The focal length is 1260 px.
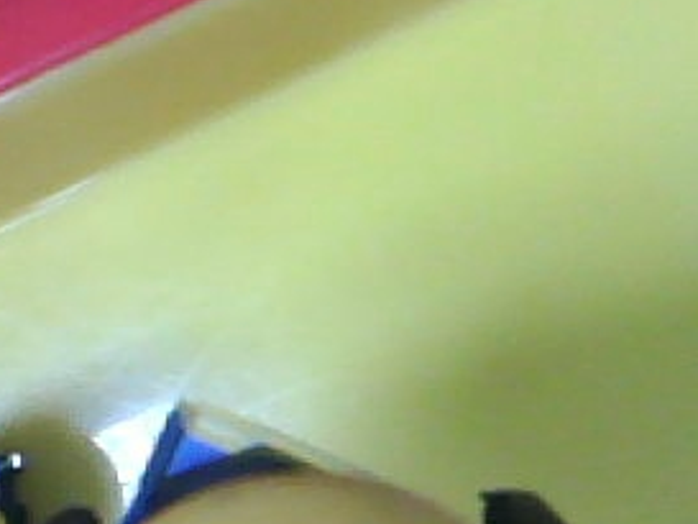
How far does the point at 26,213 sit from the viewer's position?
0.237m

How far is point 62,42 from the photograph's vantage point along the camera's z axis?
21.0cm

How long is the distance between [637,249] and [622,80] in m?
0.033

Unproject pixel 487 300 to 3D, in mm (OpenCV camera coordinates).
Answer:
(26, 7, 236)

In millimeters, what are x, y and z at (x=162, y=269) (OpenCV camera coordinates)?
(-35, 1, 236)

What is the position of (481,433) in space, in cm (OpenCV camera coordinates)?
(2.4, 3.1, 23.2)

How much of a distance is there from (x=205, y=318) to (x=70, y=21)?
0.060 meters

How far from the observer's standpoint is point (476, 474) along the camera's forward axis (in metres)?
0.231

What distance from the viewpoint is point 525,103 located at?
0.241 m

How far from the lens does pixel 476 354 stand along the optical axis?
234 mm

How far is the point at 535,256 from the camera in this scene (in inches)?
9.34

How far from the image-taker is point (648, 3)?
24.5cm

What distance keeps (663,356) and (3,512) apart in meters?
0.120

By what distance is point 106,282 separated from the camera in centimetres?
23.6

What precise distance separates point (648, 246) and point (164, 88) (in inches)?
3.71

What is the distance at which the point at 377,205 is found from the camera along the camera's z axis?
23.8 centimetres

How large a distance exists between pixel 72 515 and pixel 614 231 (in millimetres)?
149

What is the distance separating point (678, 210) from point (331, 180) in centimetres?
6.5
